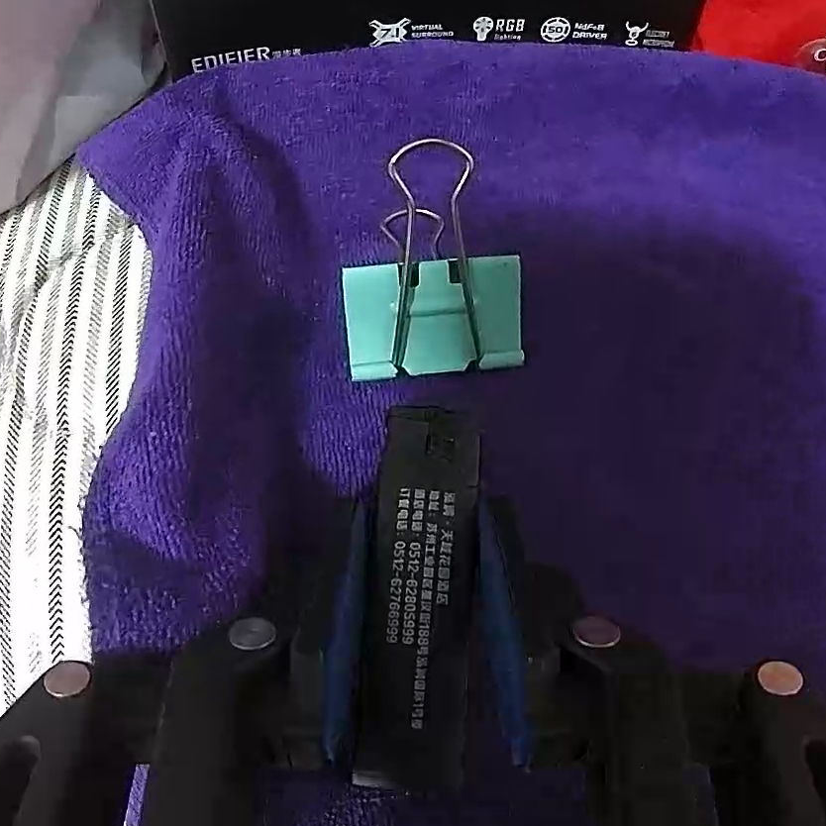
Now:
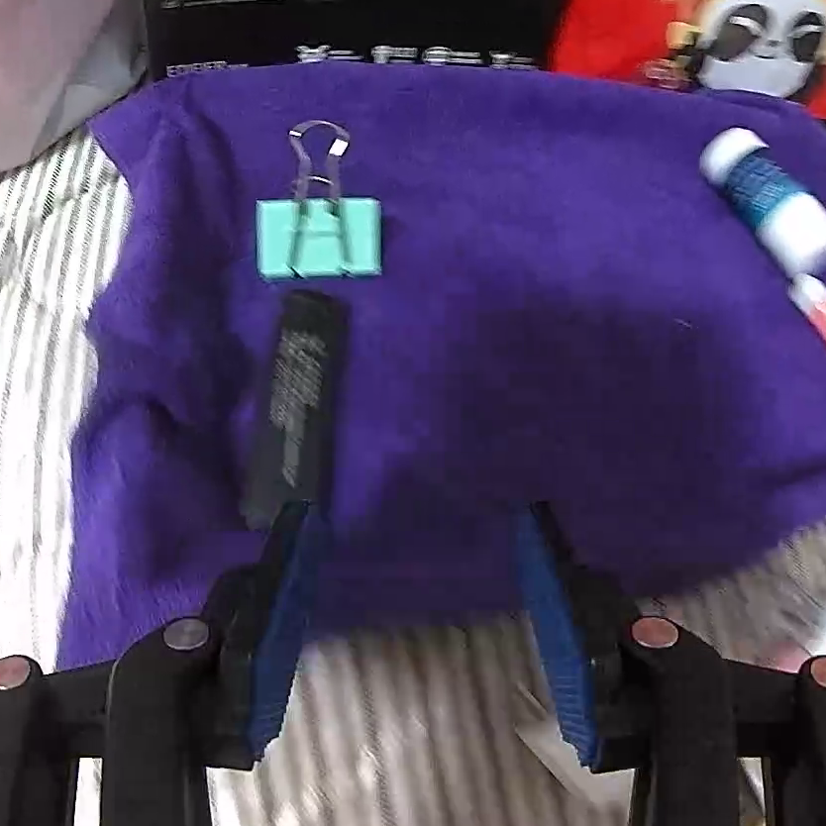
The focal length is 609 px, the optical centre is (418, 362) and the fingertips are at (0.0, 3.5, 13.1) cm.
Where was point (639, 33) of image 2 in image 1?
[804, 4]
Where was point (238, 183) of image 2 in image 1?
[303, 220]
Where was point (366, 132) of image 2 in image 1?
[475, 138]
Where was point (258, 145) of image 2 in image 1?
[327, 165]
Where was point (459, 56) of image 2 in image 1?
[582, 31]
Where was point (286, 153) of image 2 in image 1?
[374, 178]
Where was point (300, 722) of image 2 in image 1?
out of view
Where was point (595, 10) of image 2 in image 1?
out of view
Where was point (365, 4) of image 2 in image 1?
out of view
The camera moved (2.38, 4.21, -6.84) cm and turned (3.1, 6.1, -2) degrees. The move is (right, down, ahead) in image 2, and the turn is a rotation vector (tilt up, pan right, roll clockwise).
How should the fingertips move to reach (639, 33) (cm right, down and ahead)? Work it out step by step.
Same point in image 1: (804, 4)
Lens distortion: too large to triangulate
Depth by eye ≈ 26.4 cm
Right of the camera ≈ 11.3 cm
Down from the camera ≈ -16.9 cm
From the fingertips = (right, down, depth) - fingertips = (11.3, -16.9, 26.4) - (0.0, 3.5, 13.1) = (11.3, -20.4, 13.3) cm
Between the fingers? no
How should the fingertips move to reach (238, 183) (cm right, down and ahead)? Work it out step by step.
Same point in image 1: (303, 220)
Lens distortion: too large to triangulate
Depth by eye ≈ 22.2 cm
Right of the camera ≈ -7.0 cm
Down from the camera ≈ -7.0 cm
From the fingertips = (right, down, depth) - fingertips = (-7.0, -7.0, 22.2) - (0.0, 3.5, 13.1) = (-7.0, -10.5, 9.1) cm
Between the fingers? no
